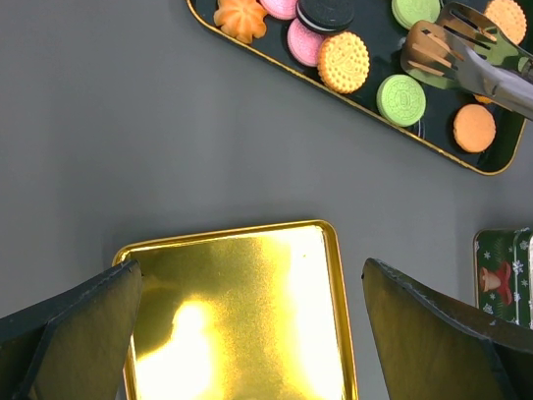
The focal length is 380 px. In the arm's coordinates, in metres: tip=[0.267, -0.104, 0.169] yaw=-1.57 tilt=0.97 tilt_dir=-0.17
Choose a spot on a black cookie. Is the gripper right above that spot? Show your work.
Black cookie: at (325, 10)
Going straight down, the gripper lands at: (206, 260)
Offset right in the picture ~ 0.085 m
Offset up in the picture ~ 0.191 m
Picture right, in the arm's axes = (cos(yaw), sin(yaw)) = (cos(-1.57), sin(-1.57)) = (0.001, -1.000)
Picture up, in the arm's axes = (-sin(yaw), cos(yaw)) = (1.000, 0.001)
Move = offset right * picture right + offset up * picture up = 0.085 * (0.001, -1.000) + 0.191 * (1.000, 0.001) = (0.191, -0.085) m
Target = tip + move = (0.267, -0.104) + (0.191, -0.085) = (0.458, -0.189) m
Distance to move = sqrt(0.191**2 + (-0.085)**2) = 0.209 m
Lined up (within 0.02 m)? 0.209 >= 0.02, so no
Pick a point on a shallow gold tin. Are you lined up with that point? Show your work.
Shallow gold tin: at (239, 366)
Going straight down, the gripper lands at: (206, 260)
Offset right in the picture ~ 0.027 m
Offset up in the picture ~ -0.084 m
Picture right, in the arm's axes = (cos(yaw), sin(yaw)) = (cos(-1.57), sin(-1.57)) = (0.001, -1.000)
Picture up, in the arm's axes = (-sin(yaw), cos(yaw)) = (1.000, 0.001)
Move = offset right * picture right + offset up * picture up = 0.027 * (0.001, -1.000) + (-0.084) * (1.000, 0.001) = (-0.084, -0.027) m
Target = tip + move = (0.267, -0.104) + (-0.084, -0.027) = (0.183, -0.131) m
Distance to move = sqrt((-0.084)**2 + (-0.027)**2) = 0.088 m
Lined up (within 0.02 m)? 0.088 >= 0.02, so no
